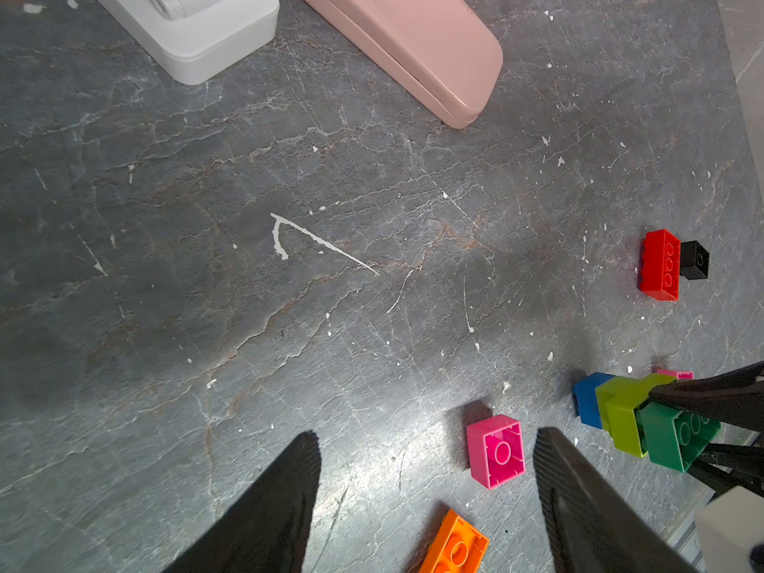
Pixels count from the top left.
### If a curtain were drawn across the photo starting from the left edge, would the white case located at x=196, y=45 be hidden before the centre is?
Yes.

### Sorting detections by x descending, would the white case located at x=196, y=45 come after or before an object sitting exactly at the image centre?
After.

